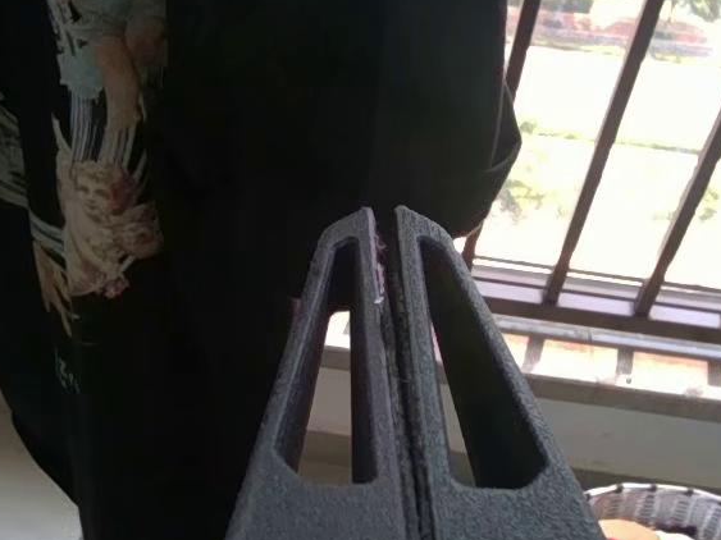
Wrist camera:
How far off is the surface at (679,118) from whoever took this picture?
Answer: Roughly 102.0 cm
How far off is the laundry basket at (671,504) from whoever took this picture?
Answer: Roughly 96.5 cm
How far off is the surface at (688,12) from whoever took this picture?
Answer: Roughly 92.7 cm
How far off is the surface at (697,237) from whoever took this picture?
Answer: Roughly 115.4 cm
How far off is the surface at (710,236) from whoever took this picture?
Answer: Roughly 114.9 cm
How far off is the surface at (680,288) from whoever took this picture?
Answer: Roughly 121.4 cm
